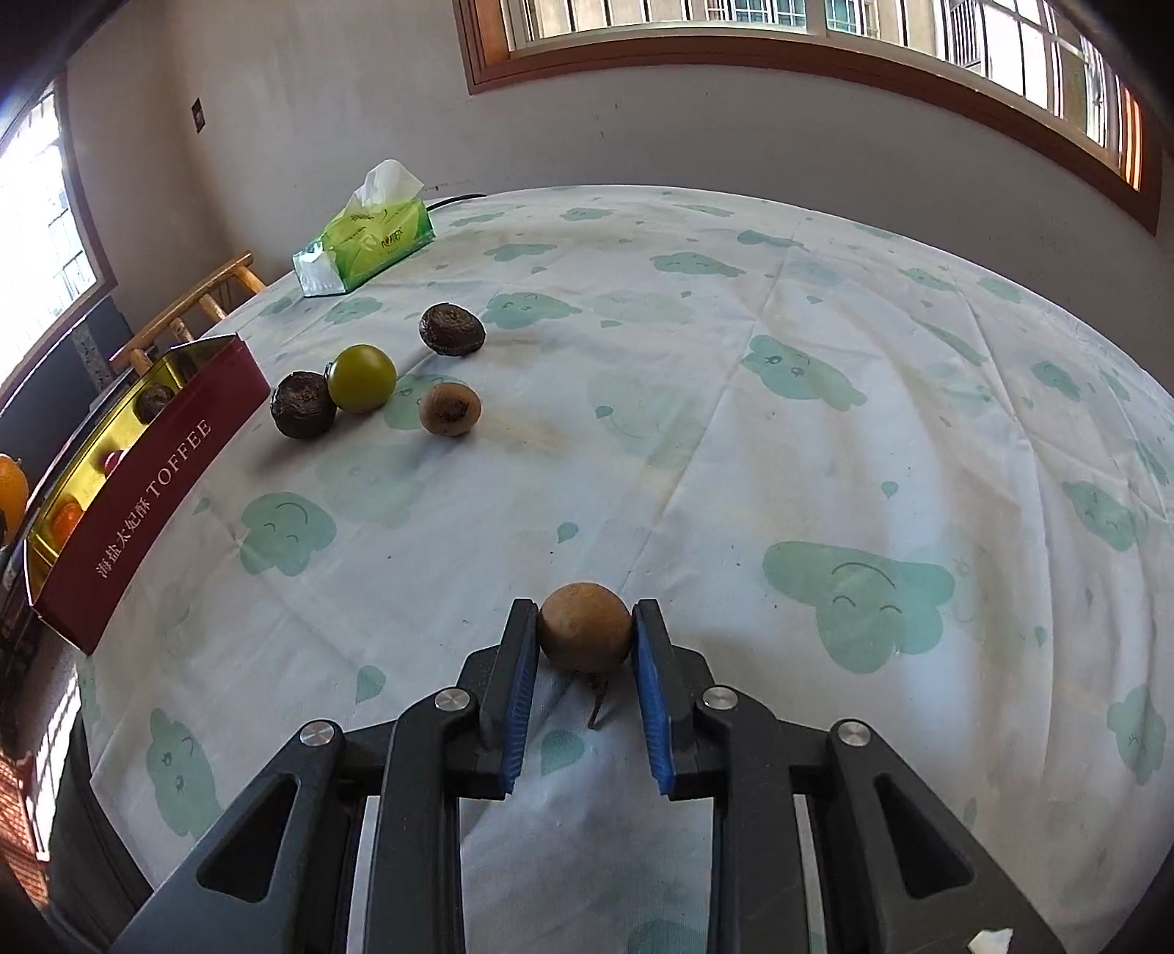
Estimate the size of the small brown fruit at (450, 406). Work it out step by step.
Physical span ≈ 2.3 cm
Endpoints: (450, 381), (450, 436)
Apparent span = 436 - 381 = 55 px
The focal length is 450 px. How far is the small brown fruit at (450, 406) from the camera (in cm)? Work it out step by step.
Distance = focal length × physical span / apparent span = 450 × 2.3 / 55 = 18.8 cm
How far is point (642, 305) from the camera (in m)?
0.253
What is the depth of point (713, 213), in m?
0.382
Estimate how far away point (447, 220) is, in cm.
48.9
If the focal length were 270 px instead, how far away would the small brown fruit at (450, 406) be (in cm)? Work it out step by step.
Distance = focal length × physical span / apparent span = 270 × 2.3 / 55 = 11.3 cm
